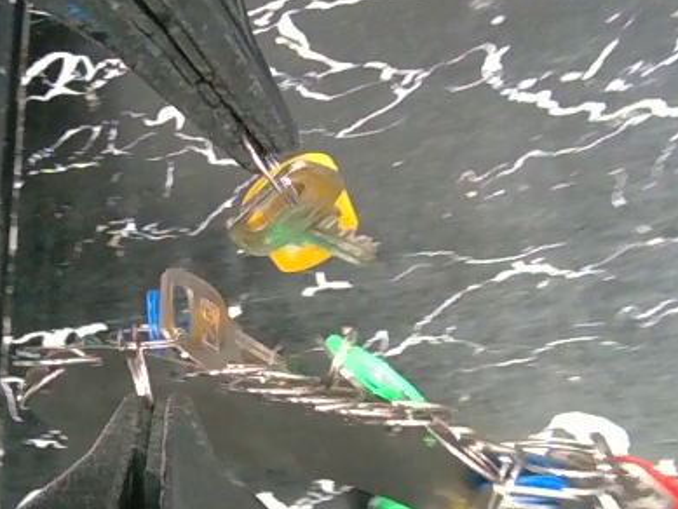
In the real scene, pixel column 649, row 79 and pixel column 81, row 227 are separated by 21.8 cm, point to point.
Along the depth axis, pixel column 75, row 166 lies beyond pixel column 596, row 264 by 5.4 cm.
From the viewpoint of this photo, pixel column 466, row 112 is 29.8 cm away.
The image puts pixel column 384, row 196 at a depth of 28.9 cm.
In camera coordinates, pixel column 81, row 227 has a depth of 30.5 cm.
